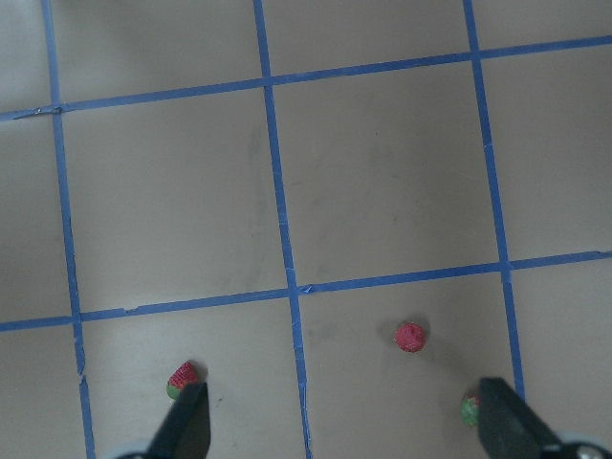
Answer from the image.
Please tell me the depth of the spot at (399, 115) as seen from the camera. 49.8 centimetres
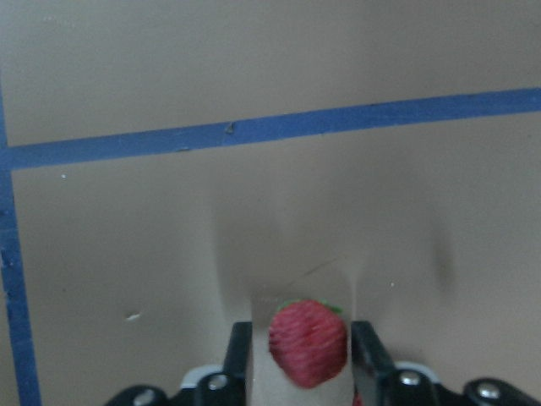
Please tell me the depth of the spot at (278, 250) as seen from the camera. 16.6 centimetres
